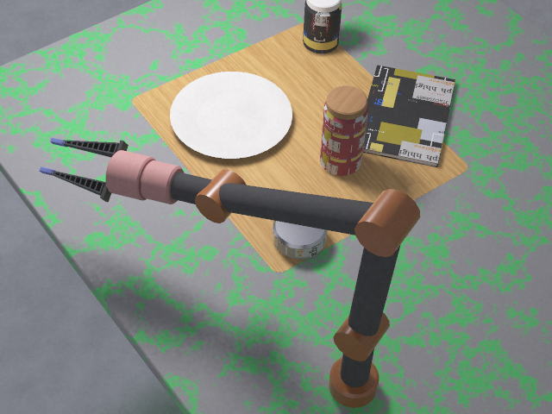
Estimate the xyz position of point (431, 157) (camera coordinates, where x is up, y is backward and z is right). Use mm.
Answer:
(83, -1669, 262)

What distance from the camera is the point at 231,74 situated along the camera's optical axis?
1.78 metres

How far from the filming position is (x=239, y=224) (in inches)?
62.29

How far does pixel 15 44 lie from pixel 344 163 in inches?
63.95

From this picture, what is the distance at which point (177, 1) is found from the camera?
6.337ft

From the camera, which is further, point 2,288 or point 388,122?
point 2,288

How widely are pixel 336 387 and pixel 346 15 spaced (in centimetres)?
83.1

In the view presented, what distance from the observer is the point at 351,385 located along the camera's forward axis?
1357mm

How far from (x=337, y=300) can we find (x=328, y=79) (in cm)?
48.0

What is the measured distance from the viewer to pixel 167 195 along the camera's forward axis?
1.39 metres

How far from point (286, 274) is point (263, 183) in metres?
0.19

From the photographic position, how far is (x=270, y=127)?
1708mm

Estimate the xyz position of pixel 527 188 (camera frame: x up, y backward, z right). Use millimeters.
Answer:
(31, -1643, 416)

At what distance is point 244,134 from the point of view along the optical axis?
67.05 inches

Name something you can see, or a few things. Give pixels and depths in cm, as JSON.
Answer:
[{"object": "book", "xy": [407, 116], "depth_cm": 173.0}, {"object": "jar", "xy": [343, 130], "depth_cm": 156.2}]

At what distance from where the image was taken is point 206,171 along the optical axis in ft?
5.42

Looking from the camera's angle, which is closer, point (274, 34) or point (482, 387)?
point (482, 387)

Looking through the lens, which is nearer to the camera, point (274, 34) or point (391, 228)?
point (391, 228)
